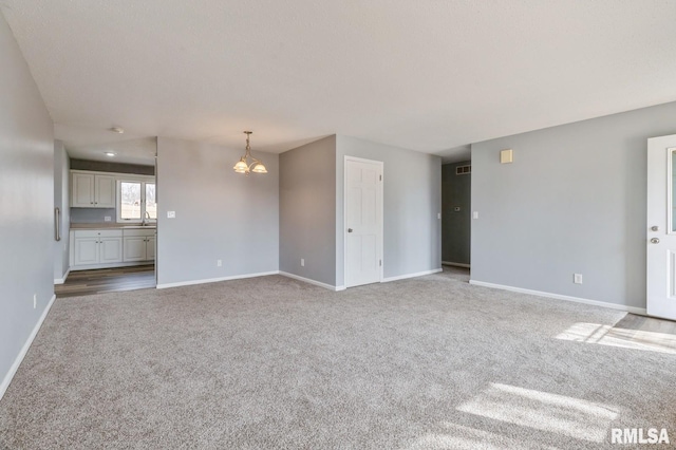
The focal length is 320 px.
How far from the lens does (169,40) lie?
7.89 feet

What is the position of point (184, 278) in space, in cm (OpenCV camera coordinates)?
(-262, 91, 536)

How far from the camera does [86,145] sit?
19.3ft

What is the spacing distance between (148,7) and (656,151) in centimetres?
520

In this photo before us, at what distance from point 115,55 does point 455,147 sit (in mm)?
5244

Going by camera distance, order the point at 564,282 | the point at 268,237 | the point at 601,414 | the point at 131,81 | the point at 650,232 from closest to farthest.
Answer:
the point at 601,414
the point at 131,81
the point at 650,232
the point at 564,282
the point at 268,237

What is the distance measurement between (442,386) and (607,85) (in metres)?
3.34

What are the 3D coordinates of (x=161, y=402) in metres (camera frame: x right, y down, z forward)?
(-1.07, 1.08, 1.91)

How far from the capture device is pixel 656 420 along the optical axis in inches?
69.8

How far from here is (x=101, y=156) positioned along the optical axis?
700 cm

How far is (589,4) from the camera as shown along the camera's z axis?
200cm

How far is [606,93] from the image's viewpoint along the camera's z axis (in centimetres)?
335

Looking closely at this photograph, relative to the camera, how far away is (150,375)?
7.40 feet

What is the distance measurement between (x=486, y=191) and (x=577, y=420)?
4123mm

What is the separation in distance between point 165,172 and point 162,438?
14.8ft

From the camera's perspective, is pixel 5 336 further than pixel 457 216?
No

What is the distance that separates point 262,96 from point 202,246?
317 cm

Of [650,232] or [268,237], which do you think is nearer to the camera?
[650,232]

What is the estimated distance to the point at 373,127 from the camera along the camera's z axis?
466 centimetres

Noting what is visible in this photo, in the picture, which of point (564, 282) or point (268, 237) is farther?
point (268, 237)

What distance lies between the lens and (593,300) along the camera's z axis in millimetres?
4191

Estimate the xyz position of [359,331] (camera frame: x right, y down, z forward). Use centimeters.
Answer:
(22, 107, 319)

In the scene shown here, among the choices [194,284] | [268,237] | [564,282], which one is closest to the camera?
[564,282]
